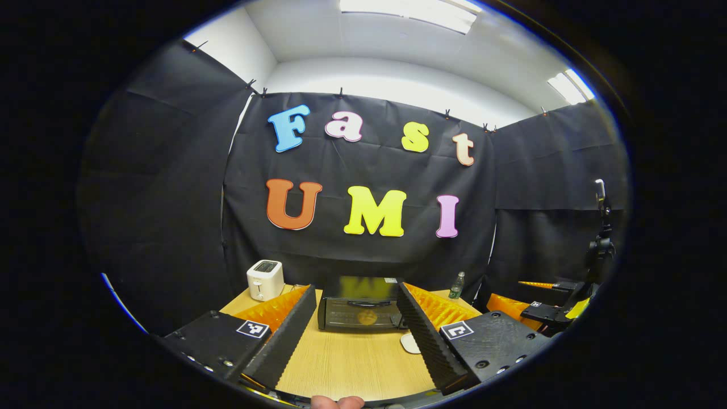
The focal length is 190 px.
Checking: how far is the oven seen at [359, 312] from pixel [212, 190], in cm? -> ~90.0 centimeters
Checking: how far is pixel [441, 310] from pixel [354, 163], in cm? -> ~91.9 centimeters
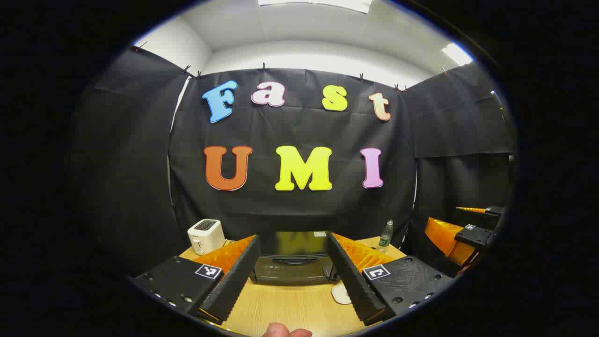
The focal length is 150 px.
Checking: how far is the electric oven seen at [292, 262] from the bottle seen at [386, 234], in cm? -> ~44.8 centimeters
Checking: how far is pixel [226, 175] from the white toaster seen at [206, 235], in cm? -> ~41.6 centimeters
